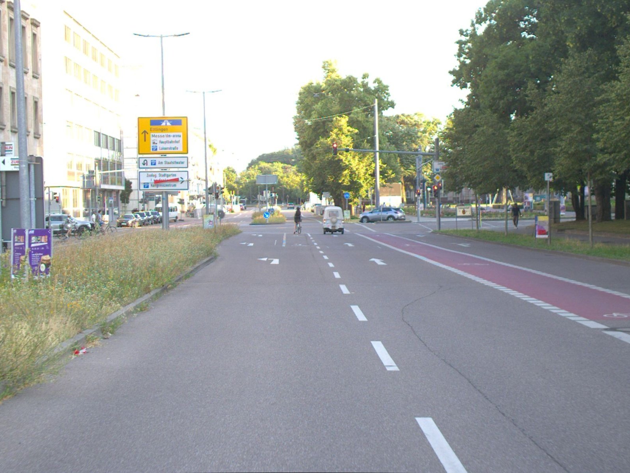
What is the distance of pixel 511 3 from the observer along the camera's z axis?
3048 inches

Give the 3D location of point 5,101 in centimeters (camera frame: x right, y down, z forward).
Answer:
(-1696, -733, 7366)

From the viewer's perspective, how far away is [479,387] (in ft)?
40.4

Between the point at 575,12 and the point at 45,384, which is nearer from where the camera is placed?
the point at 45,384

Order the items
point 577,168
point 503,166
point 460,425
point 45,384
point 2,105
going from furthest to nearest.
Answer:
1. point 2,105
2. point 503,166
3. point 577,168
4. point 45,384
5. point 460,425

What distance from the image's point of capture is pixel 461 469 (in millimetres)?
8214

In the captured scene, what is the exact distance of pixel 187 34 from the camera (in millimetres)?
54684

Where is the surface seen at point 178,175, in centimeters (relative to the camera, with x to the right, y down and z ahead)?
(-541, -238, 5323)

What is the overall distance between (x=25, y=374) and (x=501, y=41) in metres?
67.7

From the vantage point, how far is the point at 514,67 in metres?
68.1

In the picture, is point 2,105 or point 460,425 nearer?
point 460,425

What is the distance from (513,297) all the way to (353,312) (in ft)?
16.7

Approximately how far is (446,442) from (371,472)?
1.25 metres

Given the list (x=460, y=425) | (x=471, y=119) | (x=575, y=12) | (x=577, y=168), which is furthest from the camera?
(x=471, y=119)

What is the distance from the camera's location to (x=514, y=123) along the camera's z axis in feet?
235

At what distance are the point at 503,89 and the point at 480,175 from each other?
335 inches

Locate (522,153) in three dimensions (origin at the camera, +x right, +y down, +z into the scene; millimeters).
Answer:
(10369, -4136, 67689)

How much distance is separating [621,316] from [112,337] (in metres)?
8.20

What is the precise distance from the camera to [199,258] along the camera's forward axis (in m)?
33.0

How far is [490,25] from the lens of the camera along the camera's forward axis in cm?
7878

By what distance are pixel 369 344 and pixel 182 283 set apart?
10.1 m

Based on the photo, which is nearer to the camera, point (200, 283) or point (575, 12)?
point (200, 283)

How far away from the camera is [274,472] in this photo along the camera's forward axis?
813 centimetres
